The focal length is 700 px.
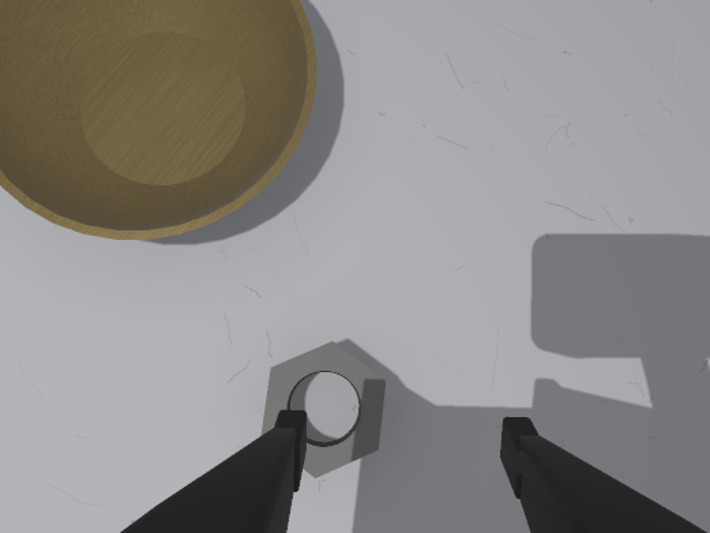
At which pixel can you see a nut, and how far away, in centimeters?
[367, 391], 23.1 centimeters

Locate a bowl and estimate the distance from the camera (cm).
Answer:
(136,78), 26.4 cm

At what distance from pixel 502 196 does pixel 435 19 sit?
0.253 ft

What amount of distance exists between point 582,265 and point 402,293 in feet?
0.228

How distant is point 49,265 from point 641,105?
23.4cm

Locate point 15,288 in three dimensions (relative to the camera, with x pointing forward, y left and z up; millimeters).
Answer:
(253, 122, -8)

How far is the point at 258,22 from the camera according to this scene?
0.836 ft

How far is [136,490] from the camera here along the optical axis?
0.243 meters

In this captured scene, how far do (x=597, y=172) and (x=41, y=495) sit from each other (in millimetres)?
233

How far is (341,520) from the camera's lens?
0.244m

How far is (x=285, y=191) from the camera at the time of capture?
263 mm

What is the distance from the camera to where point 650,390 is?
25.6cm

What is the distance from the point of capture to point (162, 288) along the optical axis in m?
0.255

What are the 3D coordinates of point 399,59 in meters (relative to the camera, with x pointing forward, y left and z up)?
(0.274, -0.018, 0.082)

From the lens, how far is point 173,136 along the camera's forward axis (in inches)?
10.26

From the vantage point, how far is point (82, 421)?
24.6 centimetres
